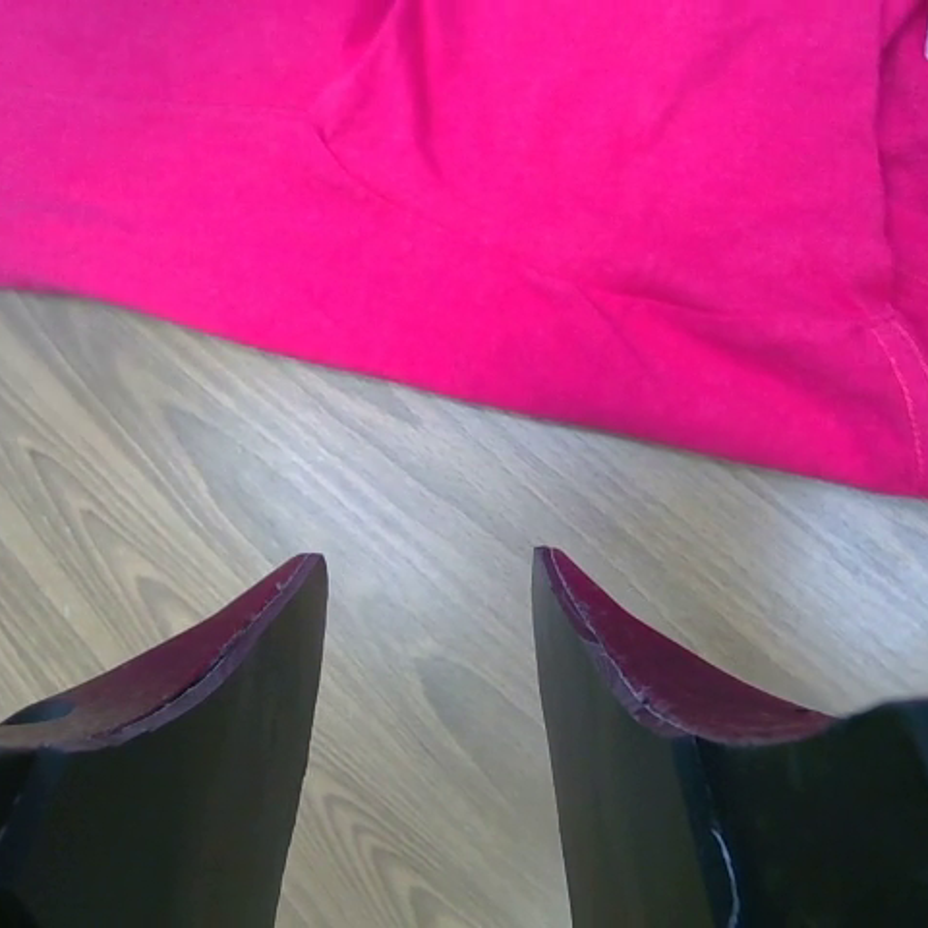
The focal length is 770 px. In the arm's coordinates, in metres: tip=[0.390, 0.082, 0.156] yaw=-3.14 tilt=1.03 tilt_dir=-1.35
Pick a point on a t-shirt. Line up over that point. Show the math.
T-shirt: at (741, 231)
Where the gripper would land: (567, 564)
Gap right in the image ≈ 0.063 m
Gap up in the image ≈ 0.106 m
Image right, in the arm's axes = (cos(yaw), sin(yaw)) = (cos(-3.14), sin(-3.14)) = (-1.000, -0.002)
Image up, in the arm's axes = (-sin(yaw), cos(yaw)) = (0.002, -1.000)
Move = gap right × image right + gap up × image up = 0.063 × (-1.000, -0.002) + 0.106 × (0.002, -1.000) = (-0.063, -0.106) m
New position = tip + move = (0.390, 0.082) + (-0.063, -0.106) = (0.327, -0.024) m
Length of the move = √((-0.063)² + (-0.106)²) = 0.123 m
Lined up to begin with (within 0.02 m)? 0.123 ≥ 0.02, so no
